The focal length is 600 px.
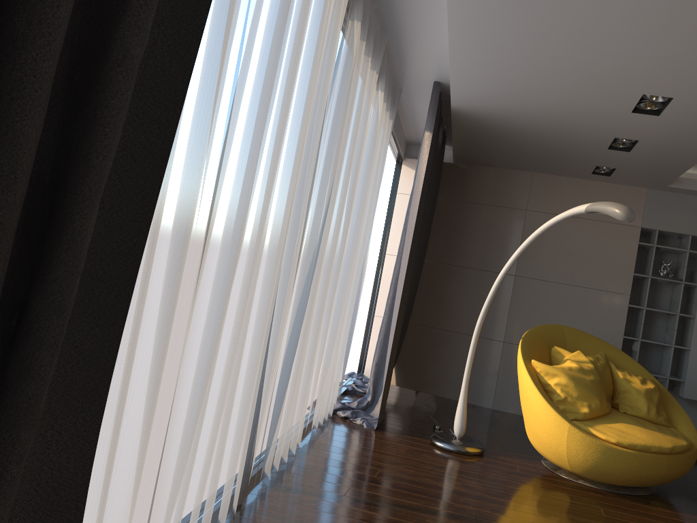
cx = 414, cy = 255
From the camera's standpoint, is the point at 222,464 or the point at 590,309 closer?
the point at 222,464

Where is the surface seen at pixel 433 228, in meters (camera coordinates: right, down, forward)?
(0.21, -0.30, 6.55)

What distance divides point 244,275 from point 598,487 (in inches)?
117

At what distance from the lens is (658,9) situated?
2.66 metres

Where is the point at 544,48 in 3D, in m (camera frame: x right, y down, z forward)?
(0.71, -1.13, 3.27)

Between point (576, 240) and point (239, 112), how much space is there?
4.78 metres

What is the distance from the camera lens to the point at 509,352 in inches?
243

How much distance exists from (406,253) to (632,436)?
2002 millimetres

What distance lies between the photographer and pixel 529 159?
18.9 ft

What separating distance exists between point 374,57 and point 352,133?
1.96 feet

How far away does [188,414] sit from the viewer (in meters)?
1.85

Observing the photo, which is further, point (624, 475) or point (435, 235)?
point (435, 235)

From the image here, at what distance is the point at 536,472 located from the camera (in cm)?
407

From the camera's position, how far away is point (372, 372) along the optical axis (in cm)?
483

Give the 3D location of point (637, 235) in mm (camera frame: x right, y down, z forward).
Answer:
(2259, -198, 6063)

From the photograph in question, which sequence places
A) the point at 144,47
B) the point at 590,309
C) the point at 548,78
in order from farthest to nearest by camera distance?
the point at 590,309
the point at 548,78
the point at 144,47

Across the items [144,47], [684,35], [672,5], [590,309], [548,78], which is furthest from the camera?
[590,309]

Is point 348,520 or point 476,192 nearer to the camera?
point 348,520

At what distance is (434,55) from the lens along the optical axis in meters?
4.13

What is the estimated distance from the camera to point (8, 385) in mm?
834

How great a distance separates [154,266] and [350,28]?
2.00 metres

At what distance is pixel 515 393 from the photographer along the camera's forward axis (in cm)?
613

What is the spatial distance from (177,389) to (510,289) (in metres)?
4.72
